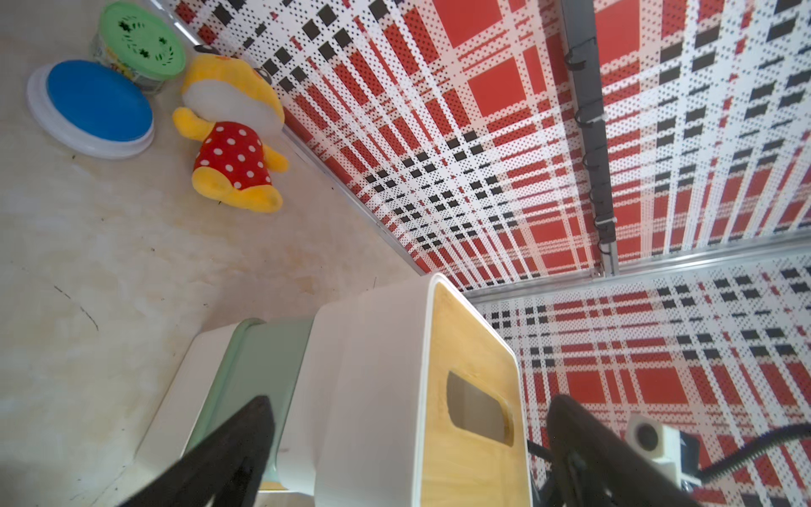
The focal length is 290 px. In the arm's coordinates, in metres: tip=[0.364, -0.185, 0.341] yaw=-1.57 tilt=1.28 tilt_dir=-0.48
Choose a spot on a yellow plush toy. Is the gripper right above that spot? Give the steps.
Yellow plush toy: pixel (232, 115)
Going straight down, the gripper lands at: (97, 426)
Gap right in the image ≈ -0.026 m (measured parallel to the ground, though from here the point appears right of the landing spot)
Gap up in the image ≈ 0.317 m
Image right, in the arm's axes = (cos(yaw), sin(yaw)) = (cos(-1.57), sin(-1.57)) = (0.001, -1.000)
Image up, in the arm's axes = (-sin(yaw), cos(yaw)) = (1.000, 0.001)
Move = gap right × image right + gap up × image up = -0.026 × (0.001, -1.000) + 0.317 × (1.000, 0.001) = (0.317, 0.026) m
New position = tip + move = (0.364, -0.185) + (0.317, 0.026) = (0.681, -0.159) m
Length of the move = √(0.317² + 0.026²) = 0.318 m
Lined up (within 0.02 m)? 0.318 ≥ 0.02, so no
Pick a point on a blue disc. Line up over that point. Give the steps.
Blue disc: pixel (99, 101)
Going straight down, the gripper lands at: (97, 426)
Gap right in the image ≈ -0.117 m
Gap up in the image ≈ 0.256 m
Image right, in the arm's axes = (cos(yaw), sin(yaw)) = (cos(-1.57), sin(-1.57)) = (0.001, -1.000)
Image up, in the arm's axes = (-sin(yaw), cos(yaw)) = (1.000, 0.001)
Move = gap right × image right + gap up × image up = -0.117 × (0.001, -1.000) + 0.256 × (1.000, 0.001) = (0.256, 0.117) m
New position = tip + move = (0.364, -0.185) + (0.256, 0.117) = (0.620, -0.068) m
Length of the move = √(0.256² + 0.117²) = 0.281 m
Already lined up (within 0.02 m)? 0.281 ≥ 0.02, so no
